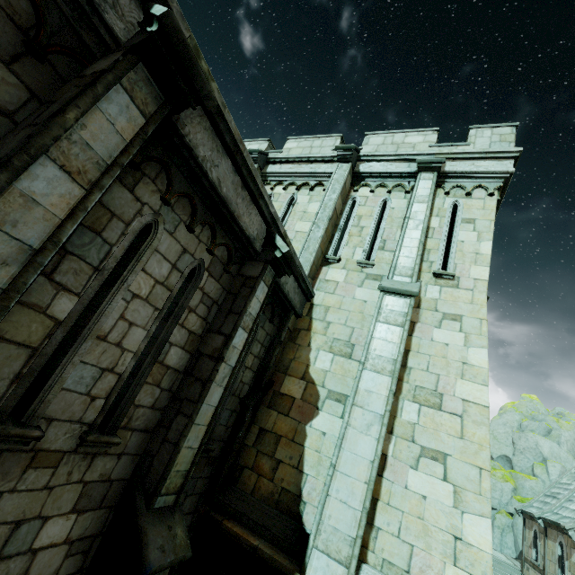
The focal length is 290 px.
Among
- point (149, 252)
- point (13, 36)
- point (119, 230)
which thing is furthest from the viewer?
point (149, 252)

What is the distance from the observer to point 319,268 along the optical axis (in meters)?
8.40

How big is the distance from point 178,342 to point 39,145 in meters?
2.84

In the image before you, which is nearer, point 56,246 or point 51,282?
point 56,246

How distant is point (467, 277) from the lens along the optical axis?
6.92m

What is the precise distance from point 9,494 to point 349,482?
177 inches

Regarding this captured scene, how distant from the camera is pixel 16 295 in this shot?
2076mm

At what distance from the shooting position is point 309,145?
11.1 m

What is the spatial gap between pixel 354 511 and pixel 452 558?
1560 millimetres

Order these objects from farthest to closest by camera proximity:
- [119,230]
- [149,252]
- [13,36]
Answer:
[149,252] → [119,230] → [13,36]

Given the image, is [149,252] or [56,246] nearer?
[56,246]

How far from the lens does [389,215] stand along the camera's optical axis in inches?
338

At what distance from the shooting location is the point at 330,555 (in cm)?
447

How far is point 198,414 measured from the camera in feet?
13.7

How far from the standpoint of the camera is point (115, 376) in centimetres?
342

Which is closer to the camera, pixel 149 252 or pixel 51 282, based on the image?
pixel 51 282

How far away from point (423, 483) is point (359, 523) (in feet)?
4.42

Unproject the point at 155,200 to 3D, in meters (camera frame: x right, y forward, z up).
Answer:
(-1.60, 3.49, 1.05)

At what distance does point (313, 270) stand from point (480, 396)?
4.67 meters

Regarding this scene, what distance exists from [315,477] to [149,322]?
4343 millimetres

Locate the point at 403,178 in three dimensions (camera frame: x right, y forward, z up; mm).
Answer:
(3639, 8992, 3414)

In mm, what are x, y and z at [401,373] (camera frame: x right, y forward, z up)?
(2429, 6145, -1834)

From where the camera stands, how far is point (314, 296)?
7852 mm
